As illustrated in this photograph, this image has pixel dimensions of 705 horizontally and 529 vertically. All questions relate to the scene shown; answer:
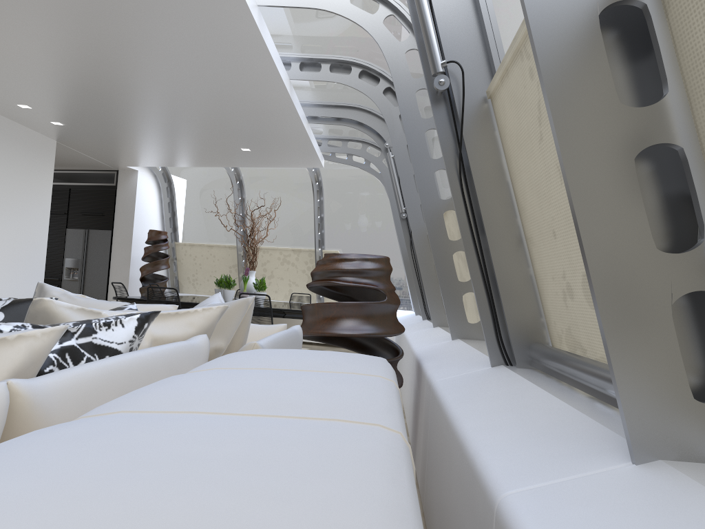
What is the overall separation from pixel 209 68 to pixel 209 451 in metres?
5.35

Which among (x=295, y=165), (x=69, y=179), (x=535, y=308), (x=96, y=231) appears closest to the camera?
(x=535, y=308)

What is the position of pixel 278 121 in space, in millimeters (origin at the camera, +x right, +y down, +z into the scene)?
(-853, -1647, 7041)

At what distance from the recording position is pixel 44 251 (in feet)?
28.9

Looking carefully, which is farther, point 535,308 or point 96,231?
point 96,231

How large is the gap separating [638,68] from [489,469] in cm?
93

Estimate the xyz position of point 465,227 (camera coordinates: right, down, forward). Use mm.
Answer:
(510, -166, 2747)

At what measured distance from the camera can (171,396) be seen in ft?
2.89

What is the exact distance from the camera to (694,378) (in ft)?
4.12

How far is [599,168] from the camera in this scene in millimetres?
1203

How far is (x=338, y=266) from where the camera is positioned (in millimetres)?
3468

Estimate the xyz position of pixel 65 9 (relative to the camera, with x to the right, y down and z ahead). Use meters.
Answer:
(-2.08, -1.84, 4.43)

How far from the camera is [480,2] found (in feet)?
8.70

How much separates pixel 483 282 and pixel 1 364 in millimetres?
2111

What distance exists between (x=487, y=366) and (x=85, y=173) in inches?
426

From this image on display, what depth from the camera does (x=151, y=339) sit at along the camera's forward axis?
1.62 metres

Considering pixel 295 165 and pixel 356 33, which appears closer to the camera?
pixel 356 33

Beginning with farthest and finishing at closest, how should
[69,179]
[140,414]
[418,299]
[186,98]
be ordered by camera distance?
[69,179]
[418,299]
[186,98]
[140,414]

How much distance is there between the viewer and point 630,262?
3.91 feet

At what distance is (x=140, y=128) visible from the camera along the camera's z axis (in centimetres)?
783

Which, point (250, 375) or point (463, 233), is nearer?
point (250, 375)

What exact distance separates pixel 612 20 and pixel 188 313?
130 cm

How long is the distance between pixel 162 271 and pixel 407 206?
7.33 metres
